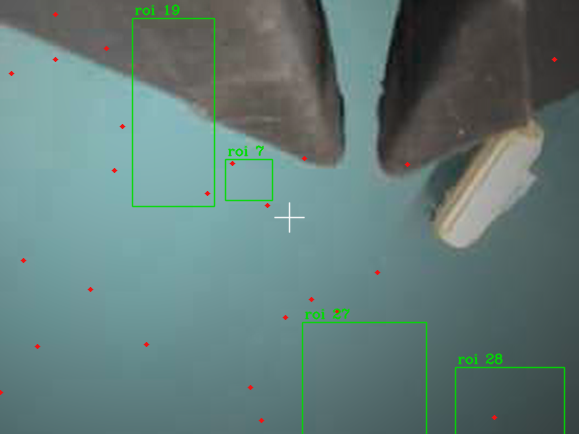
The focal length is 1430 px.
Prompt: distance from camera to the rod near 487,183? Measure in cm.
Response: Around 22.8 cm.

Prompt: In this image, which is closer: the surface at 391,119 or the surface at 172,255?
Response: The surface at 391,119 is closer.

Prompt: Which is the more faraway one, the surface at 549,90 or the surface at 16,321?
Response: The surface at 16,321 is the more distant one.

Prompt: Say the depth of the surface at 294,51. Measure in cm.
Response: It's 11.3 cm away.

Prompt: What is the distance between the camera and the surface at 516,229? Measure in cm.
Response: The camera is 24.0 cm from the surface at 516,229.

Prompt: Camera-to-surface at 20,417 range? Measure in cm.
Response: 29.9 cm.

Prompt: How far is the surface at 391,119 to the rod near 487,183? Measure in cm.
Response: They're about 10.2 cm apart.

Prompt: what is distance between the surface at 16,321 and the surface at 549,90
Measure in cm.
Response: Best guess: 18.2 cm.

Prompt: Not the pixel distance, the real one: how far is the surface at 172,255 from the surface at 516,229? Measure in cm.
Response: Close to 6.4 cm.

